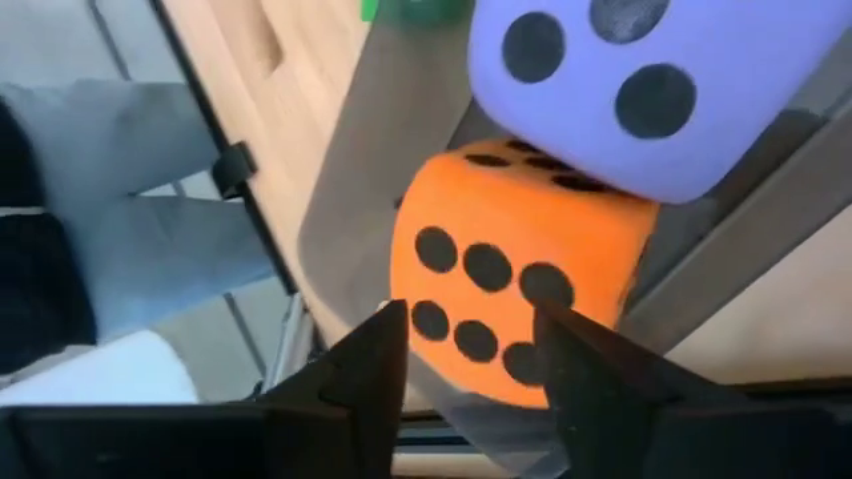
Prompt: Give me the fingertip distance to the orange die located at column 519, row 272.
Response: 29 mm

